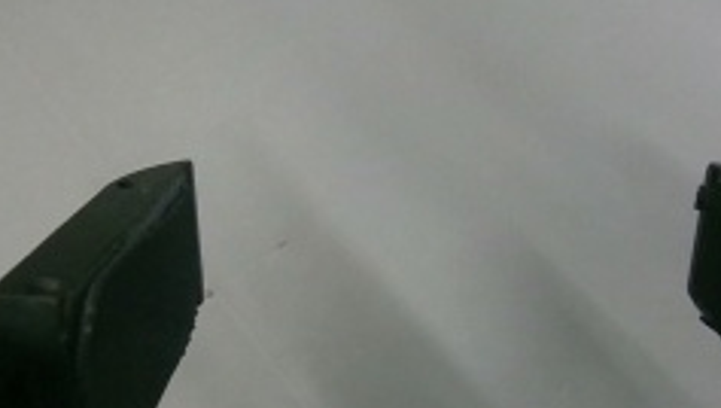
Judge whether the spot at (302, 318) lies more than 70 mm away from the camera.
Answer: yep
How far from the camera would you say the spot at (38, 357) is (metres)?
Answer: 0.06 m
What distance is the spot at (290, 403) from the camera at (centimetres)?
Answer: 13 cm
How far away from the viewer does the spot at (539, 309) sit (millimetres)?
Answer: 126 mm
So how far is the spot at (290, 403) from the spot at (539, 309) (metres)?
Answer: 0.05 m
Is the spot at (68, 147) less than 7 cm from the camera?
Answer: nope
